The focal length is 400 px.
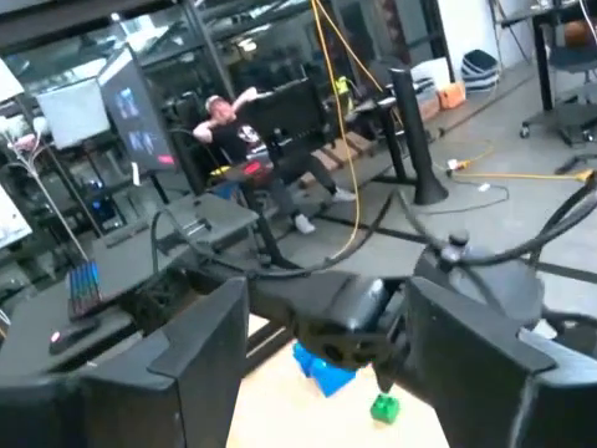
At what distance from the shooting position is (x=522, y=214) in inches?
100.52

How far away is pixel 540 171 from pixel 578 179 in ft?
1.023

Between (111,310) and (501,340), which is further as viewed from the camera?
(111,310)

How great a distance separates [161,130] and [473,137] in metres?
3.762

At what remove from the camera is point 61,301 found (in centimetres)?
128.7

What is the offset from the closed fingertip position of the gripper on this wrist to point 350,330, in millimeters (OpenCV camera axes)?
(29, 60, 189)

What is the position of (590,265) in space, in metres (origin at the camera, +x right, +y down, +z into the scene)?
(1.412, 0.202, 1.951)

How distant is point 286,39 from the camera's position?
4200 mm

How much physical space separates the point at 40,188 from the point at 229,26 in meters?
2.291

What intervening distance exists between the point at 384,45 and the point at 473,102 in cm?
134.7

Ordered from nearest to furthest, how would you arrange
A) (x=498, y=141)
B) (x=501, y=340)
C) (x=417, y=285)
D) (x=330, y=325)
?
(x=501, y=340)
(x=417, y=285)
(x=330, y=325)
(x=498, y=141)

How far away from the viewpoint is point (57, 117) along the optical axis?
2977mm

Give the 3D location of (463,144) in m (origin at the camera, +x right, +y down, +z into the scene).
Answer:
(1.620, -0.777, 3.977)

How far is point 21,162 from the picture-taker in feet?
9.745

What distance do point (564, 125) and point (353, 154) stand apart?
88.93 inches

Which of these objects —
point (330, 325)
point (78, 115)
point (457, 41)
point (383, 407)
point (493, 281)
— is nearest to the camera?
point (493, 281)

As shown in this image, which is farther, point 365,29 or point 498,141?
point 365,29

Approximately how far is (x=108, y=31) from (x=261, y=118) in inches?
86.65

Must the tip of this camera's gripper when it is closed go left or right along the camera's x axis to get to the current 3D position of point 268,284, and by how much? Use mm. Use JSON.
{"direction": "left", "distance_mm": 37}

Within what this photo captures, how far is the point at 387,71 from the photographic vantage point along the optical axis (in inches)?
119.02

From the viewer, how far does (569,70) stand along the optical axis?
314.6cm

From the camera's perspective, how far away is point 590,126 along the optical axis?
3.110 metres

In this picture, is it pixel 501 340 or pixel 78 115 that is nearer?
pixel 501 340

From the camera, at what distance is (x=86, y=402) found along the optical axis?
0.037 meters

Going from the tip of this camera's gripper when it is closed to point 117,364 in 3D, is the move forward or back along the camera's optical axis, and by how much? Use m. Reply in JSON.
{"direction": "back", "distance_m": 0.047}

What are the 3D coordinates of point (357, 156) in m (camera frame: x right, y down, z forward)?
(0.711, -0.817, 4.879)

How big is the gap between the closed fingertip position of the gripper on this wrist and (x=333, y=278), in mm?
251
